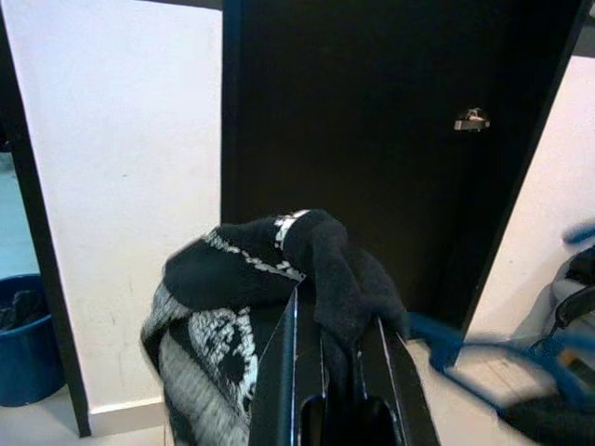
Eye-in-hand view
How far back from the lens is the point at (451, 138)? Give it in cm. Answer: 104.3
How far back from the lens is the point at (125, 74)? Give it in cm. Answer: 65.8
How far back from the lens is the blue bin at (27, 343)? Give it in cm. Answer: 90.9
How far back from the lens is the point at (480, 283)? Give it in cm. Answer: 121.8
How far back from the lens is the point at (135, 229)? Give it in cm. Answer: 77.8
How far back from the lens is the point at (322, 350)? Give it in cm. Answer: 7.3
